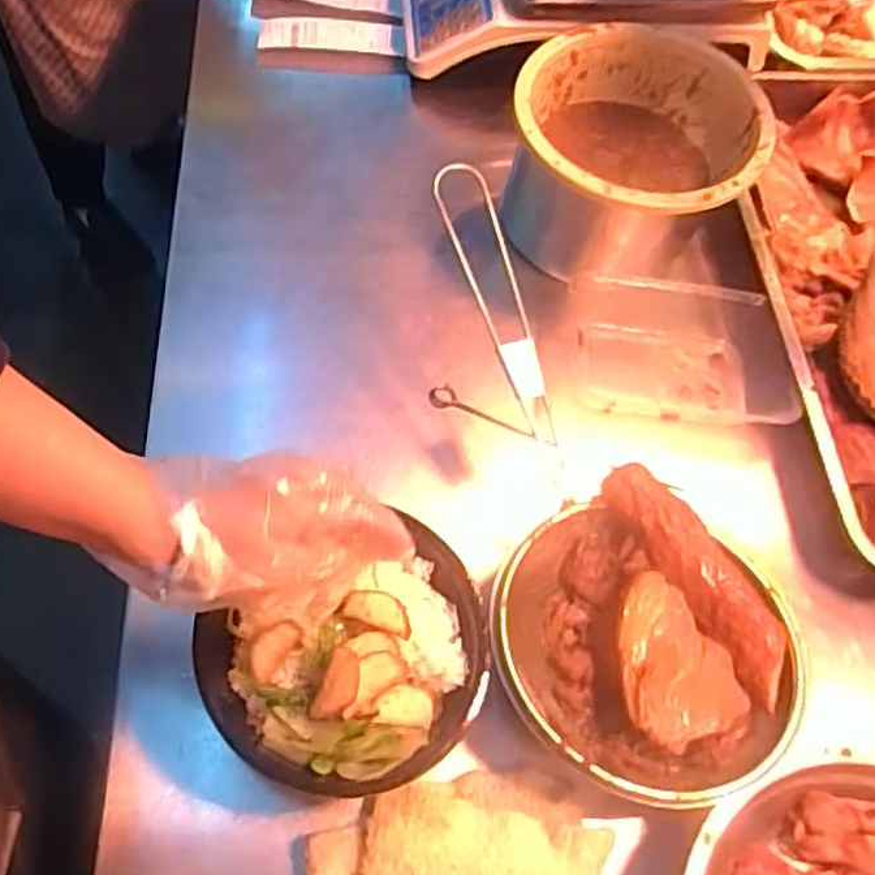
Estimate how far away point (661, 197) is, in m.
0.615
